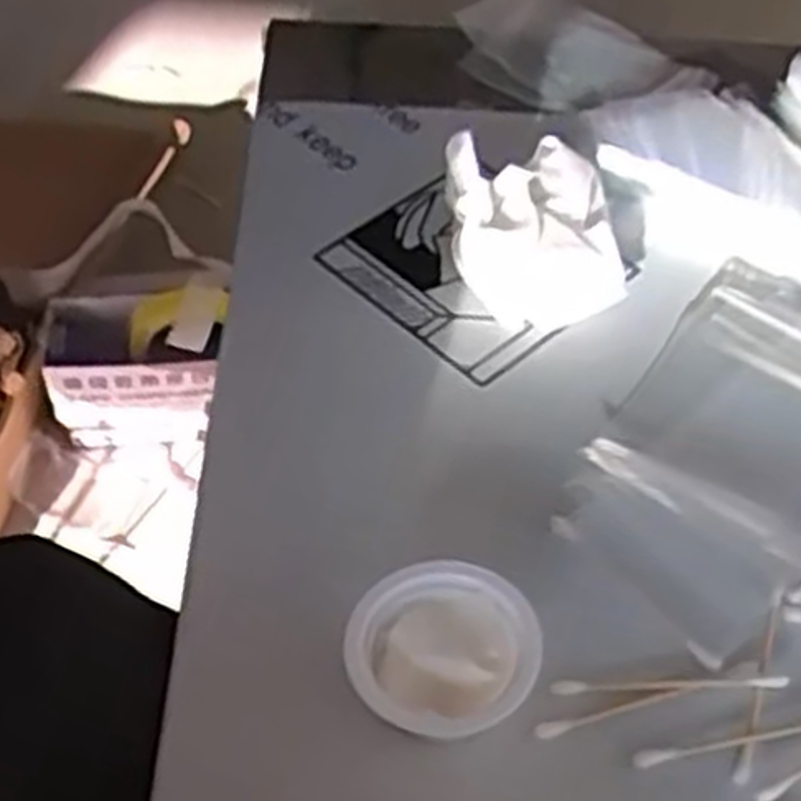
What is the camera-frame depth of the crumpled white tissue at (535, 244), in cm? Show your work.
Edge pixels: (546, 135), (544, 333)
Actual size across the view ~ 7.5 cm
Size in pixels = sqrt((546 - 544)**2 + (333 - 135)**2) = 198 px
Focal length ~ 1150 px
Depth = focal length * actual size / size in pixels = 1150 * 7.5 / 198 = 43.6 cm
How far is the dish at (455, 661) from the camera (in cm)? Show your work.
Edge pixels: (342, 650), (542, 650)
Actual size across the view ~ 5.9 cm
Size in pixels = 542 - 342 = 200 px
Depth = focal length * actual size / size in pixels = 1150 * 5.9 / 200 = 33.9 cm
